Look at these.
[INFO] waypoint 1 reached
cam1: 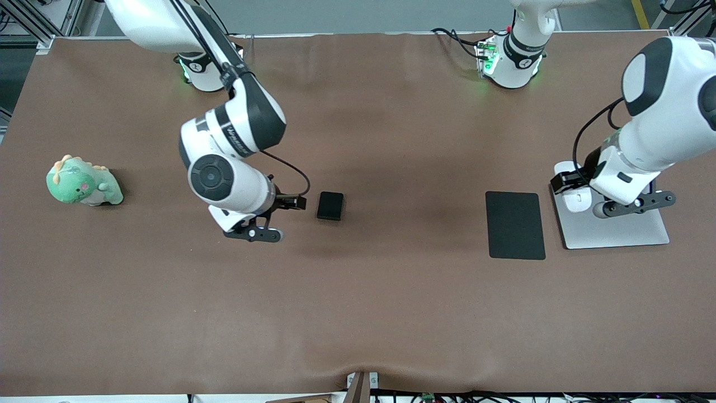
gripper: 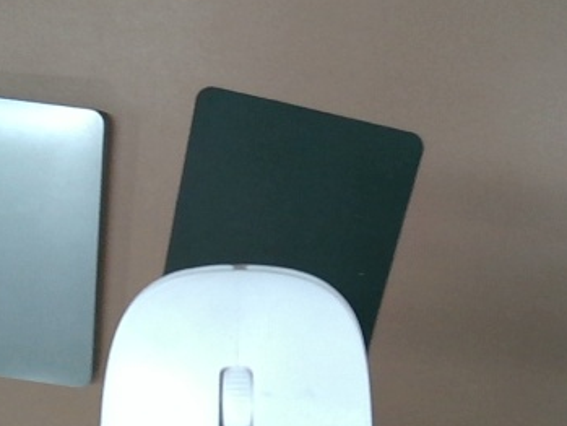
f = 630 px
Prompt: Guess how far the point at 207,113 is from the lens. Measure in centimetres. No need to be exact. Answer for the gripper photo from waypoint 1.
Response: 45cm.

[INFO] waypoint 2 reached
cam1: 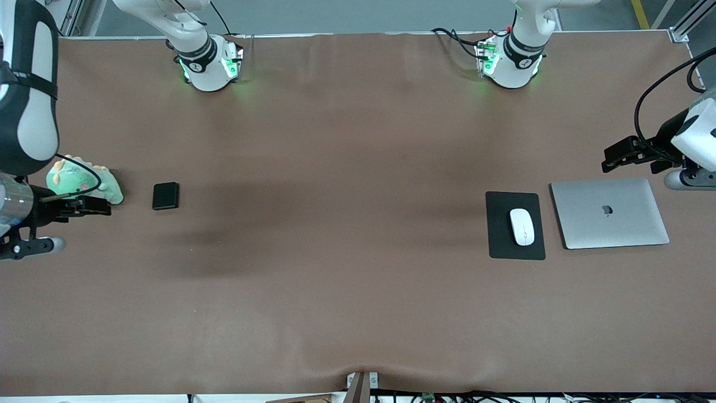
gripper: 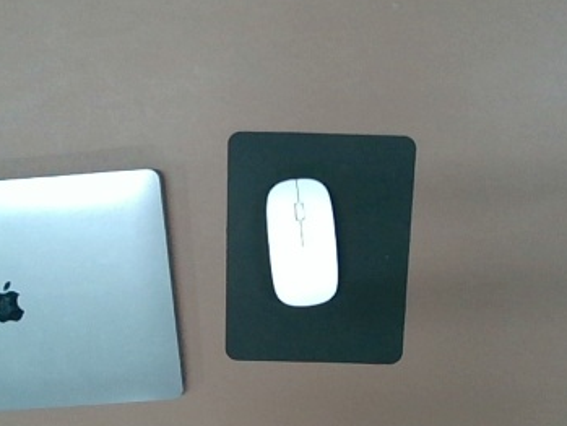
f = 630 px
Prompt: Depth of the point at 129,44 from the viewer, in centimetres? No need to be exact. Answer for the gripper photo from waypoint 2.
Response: 55cm.

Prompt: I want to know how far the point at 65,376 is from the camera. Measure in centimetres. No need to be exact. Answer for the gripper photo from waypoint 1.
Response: 48cm.

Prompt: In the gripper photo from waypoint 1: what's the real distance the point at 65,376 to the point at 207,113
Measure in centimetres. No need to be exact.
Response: 23cm.

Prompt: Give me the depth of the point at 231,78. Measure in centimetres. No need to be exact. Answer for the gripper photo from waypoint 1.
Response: 45cm.

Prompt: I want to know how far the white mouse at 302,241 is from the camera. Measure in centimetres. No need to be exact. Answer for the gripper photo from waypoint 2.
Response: 54cm.

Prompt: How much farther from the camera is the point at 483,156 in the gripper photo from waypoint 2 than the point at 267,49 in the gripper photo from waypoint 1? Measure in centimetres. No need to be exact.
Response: 12cm.

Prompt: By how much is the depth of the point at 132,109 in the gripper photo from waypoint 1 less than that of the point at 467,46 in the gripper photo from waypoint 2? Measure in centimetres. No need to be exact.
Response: 10cm.

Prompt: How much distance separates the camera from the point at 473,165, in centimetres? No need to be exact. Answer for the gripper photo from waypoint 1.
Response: 45cm.

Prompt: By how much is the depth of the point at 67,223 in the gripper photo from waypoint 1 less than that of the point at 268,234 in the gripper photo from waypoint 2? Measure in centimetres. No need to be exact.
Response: 8cm.

